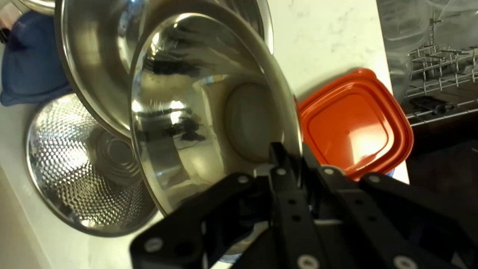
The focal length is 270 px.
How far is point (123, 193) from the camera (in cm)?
52.0
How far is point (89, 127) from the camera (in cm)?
51.9
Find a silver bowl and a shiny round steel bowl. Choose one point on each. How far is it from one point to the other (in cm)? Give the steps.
Silver bowl: at (213, 105), depth ≈ 25.1 cm
Shiny round steel bowl: at (87, 178), depth ≈ 52.4 cm
Offset across the image ≈ 29.0 cm
Depth offset = 52.4 − 25.1 = 27.3 cm
Total distance = √(offset across the image² + depth offset²) = √(29.0² + 27.3²) = 39.8 cm
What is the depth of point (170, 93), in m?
0.252
